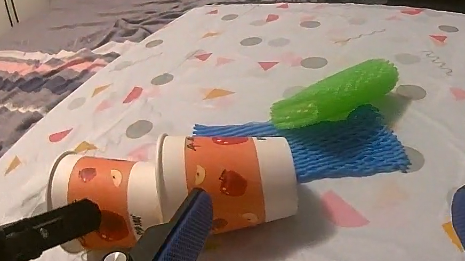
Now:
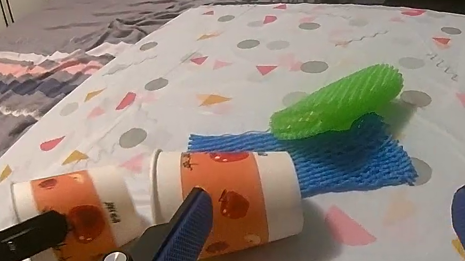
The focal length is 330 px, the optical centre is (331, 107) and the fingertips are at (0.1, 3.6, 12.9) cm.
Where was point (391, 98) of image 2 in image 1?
[386, 91]
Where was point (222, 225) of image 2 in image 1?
[222, 203]
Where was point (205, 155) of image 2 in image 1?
[208, 138]
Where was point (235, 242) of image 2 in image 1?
[233, 220]
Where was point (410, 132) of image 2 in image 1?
[404, 123]
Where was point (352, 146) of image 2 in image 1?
[347, 135]
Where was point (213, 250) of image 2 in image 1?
[213, 228]
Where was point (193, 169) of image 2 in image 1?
[196, 150]
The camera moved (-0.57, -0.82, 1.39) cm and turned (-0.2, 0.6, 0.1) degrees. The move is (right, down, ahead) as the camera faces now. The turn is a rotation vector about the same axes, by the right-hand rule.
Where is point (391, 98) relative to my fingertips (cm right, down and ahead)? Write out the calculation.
Same point in image 1: (386, 91)
Lens distortion: small
Without the rotation = (386, 91) rotated by (0.2, -0.6, -0.1) degrees = (382, 90)
Disparity in x = 382 - 391 = -9 px, too small to triangulate
Depth by eye ≈ 28.5 cm
Right of the camera = (x - centre x) * depth / focal length = (391 - 331) * 28.5 / 330 = 5.2 cm
Down from the camera = (y - centre y) * depth / focal length = (98 - 107) * 28.5 / 330 = -0.8 cm
Offset = (right, down, depth) - fingertips = (5.2, -0.8, 28.5) - (0.1, 3.6, 12.9) = (5.1, -4.4, 15.6) cm
Between the fingers? no
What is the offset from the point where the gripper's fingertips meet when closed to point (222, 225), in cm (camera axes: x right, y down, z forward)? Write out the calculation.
Same point in image 1: (222, 203)
Lens distortion: too large to triangulate
Depth by eye ≈ 15.4 cm
Right of the camera ≈ -5.6 cm
Down from the camera ≈ 6.0 cm
Offset = (right, down, depth) - fingertips = (-5.6, 6.0, 15.4) - (0.1, 3.6, 12.9) = (-5.7, 2.4, 2.5) cm
Between the fingers? no
